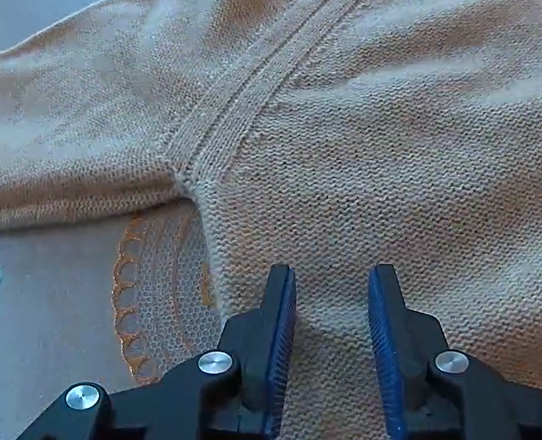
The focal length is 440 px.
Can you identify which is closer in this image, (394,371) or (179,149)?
(394,371)

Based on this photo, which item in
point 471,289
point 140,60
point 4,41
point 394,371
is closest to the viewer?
point 394,371

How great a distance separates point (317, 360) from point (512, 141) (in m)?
0.096

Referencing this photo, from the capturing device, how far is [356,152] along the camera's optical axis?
14.3cm

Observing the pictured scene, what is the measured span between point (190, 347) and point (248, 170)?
0.062 meters

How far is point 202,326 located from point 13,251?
96 millimetres

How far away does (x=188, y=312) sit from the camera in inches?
5.51

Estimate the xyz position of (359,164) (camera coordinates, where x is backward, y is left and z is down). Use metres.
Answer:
(-0.141, -0.029, -0.018)

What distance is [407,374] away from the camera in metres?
0.076

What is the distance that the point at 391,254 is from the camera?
12.8cm

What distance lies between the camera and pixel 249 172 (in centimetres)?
14.6

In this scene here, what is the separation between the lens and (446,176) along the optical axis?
13.2 cm

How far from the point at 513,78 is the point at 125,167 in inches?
6.07

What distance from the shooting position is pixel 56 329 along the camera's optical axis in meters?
0.147

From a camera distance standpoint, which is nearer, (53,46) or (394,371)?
(394,371)

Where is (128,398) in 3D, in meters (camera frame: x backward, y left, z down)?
(-0.075, 0.028, 0.034)

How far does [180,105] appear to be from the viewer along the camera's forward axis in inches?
6.65

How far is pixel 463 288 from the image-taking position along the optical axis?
119 mm

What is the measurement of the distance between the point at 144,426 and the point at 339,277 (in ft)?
0.252

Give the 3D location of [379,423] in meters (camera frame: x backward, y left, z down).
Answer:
(-0.108, -0.028, 0.057)

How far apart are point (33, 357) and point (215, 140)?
11.0 centimetres

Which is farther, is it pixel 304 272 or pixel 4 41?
pixel 4 41

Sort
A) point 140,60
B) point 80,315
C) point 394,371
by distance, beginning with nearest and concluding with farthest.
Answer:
point 394,371, point 80,315, point 140,60
